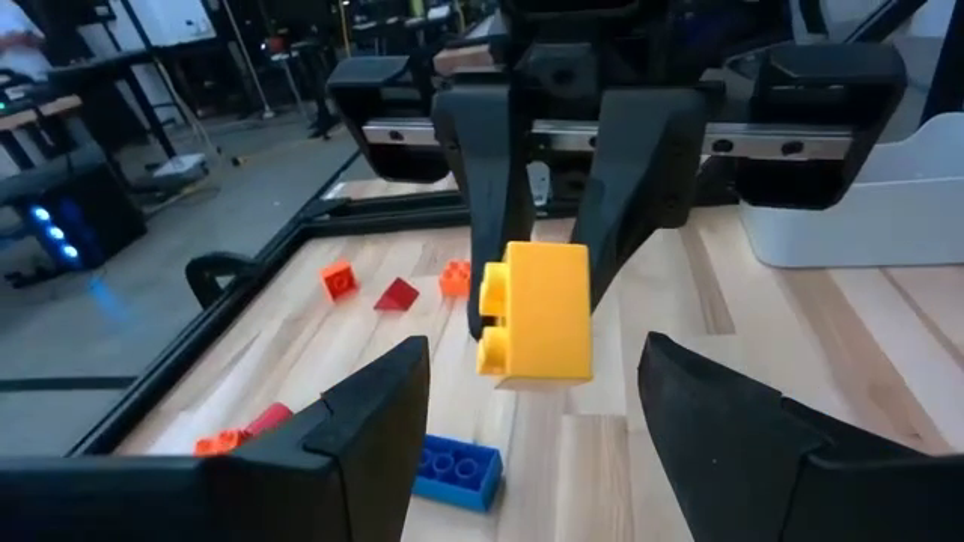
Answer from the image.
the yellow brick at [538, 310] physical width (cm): 3
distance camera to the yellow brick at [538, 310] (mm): 110
